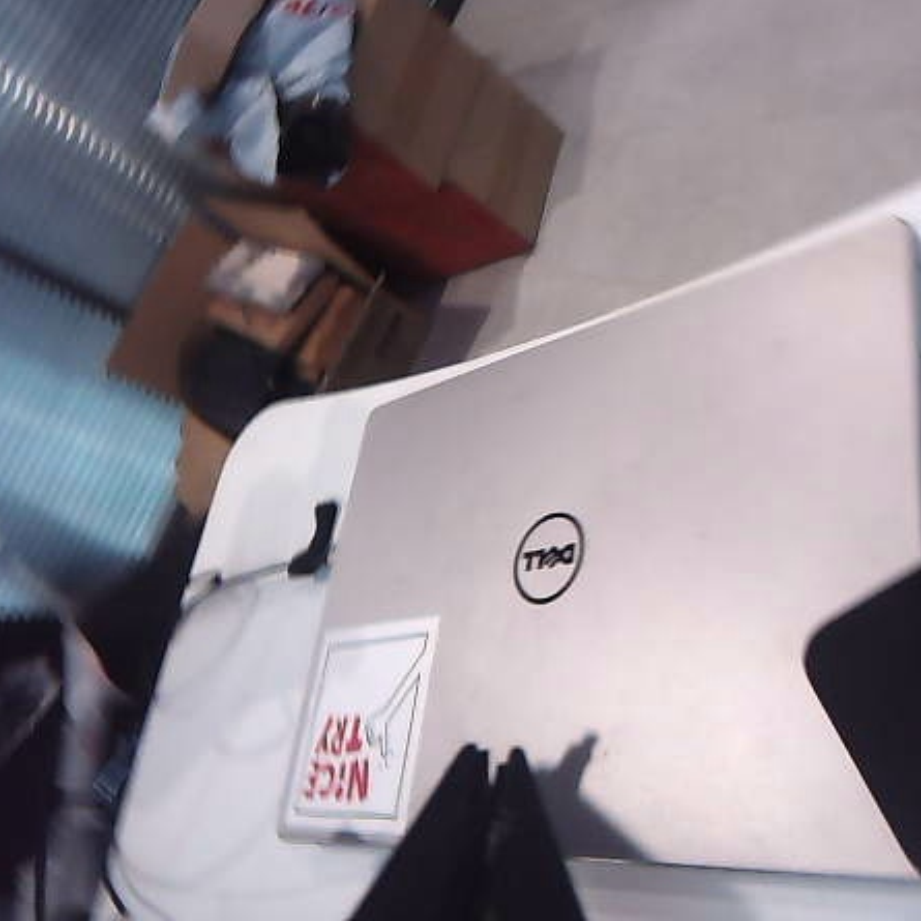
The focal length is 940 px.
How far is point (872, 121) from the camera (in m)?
1.377
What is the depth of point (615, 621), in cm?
36.2
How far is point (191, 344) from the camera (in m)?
2.211
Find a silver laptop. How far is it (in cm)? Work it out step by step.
Pixel: (630, 508)
Endpoints: (613, 855), (634, 309)
Size in the image = sqrt((634 - 613)^2 + (855 - 309)^2) = 546 px
Real size: about 22.6 cm
Distance = focal length * real size / size in the image = 940 * 22.6 / 546 = 38.9 cm
